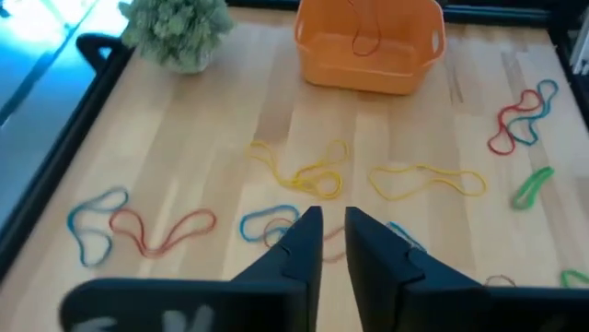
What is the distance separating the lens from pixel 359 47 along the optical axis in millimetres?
497

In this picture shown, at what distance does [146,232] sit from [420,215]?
0.330m

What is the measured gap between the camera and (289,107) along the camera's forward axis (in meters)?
0.443

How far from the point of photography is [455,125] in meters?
0.424

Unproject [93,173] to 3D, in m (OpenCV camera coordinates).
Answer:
(-0.271, 0.006, 0.393)

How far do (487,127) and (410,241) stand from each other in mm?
212

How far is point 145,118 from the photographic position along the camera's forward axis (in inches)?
17.18

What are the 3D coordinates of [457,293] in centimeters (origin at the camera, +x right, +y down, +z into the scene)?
(2.2, 1.7, 4.1)

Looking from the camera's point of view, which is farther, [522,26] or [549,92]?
[522,26]

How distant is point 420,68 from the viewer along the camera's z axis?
388 mm

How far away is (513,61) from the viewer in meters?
0.483

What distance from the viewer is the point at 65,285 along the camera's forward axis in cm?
32.7

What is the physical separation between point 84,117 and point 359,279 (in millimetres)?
478

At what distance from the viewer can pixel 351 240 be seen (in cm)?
9.4

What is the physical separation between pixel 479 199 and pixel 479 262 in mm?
79

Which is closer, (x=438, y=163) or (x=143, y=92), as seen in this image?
(x=438, y=163)

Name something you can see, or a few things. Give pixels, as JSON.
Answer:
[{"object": "blue band", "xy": [268, 224]}]

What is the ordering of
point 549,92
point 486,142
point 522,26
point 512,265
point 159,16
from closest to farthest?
point 512,265, point 159,16, point 486,142, point 549,92, point 522,26
